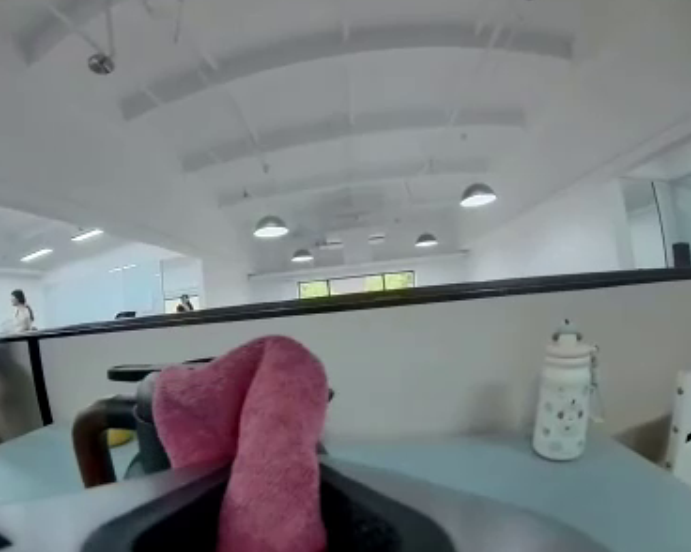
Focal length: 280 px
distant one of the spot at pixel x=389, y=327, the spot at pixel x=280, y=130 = the spot at pixel x=280, y=130
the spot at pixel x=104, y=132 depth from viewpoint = 2.35 m
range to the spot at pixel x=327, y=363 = 0.46 m
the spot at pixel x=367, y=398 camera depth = 0.46 m
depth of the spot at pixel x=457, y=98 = 3.71 m
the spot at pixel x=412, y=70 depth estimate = 3.17 m
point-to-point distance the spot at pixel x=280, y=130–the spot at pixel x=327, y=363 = 4.27 m
